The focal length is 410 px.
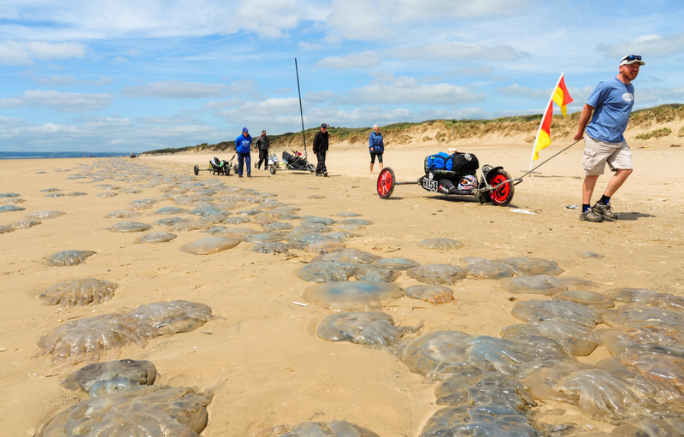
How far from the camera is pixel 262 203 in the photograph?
22.5 feet

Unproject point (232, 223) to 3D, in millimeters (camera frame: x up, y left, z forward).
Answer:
(-66, 1394, 5180)

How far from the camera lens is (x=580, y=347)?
6.71 ft

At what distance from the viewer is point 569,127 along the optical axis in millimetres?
24484

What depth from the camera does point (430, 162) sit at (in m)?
7.34

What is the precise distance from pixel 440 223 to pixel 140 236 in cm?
360

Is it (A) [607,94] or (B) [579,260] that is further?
(A) [607,94]

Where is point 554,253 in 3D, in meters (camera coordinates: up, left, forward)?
(-0.33, -2.01, 3.83)

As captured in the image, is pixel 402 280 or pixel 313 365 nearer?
pixel 313 365

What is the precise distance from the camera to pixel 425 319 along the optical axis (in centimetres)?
244

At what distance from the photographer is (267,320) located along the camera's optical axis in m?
2.45

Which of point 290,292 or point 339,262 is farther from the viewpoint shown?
point 339,262

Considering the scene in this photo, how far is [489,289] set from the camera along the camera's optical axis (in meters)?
2.92

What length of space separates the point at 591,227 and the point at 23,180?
14885mm

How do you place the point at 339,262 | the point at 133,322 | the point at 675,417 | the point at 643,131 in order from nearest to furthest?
the point at 675,417, the point at 133,322, the point at 339,262, the point at 643,131

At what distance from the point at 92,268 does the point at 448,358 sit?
298cm

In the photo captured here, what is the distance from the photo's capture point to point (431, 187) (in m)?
7.30

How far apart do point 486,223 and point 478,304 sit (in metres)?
2.86

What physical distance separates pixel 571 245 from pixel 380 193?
3943mm

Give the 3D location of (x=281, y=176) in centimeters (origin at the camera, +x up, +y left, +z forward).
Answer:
(140, 202, 1355)

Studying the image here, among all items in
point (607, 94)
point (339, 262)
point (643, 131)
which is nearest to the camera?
point (339, 262)

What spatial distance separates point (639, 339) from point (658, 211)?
4994mm

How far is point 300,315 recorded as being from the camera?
8.27 feet
